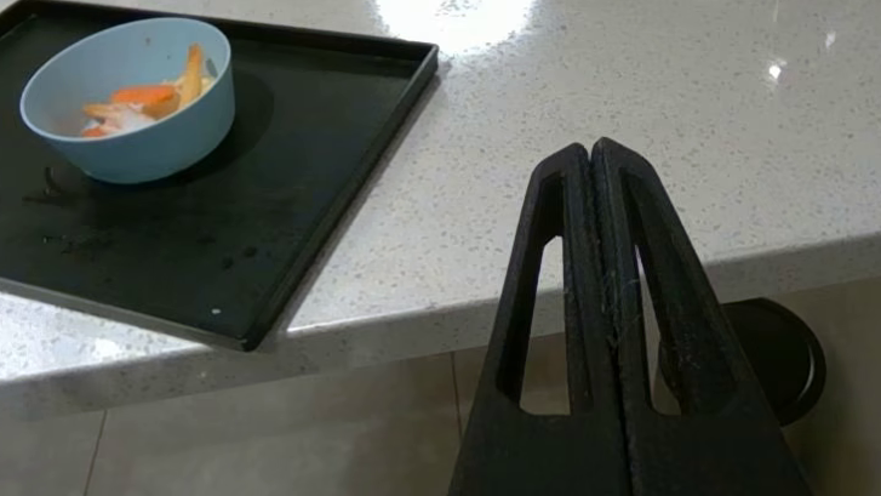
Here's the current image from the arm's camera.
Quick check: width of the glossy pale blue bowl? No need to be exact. 115 mm
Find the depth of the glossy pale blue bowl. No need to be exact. 505 mm
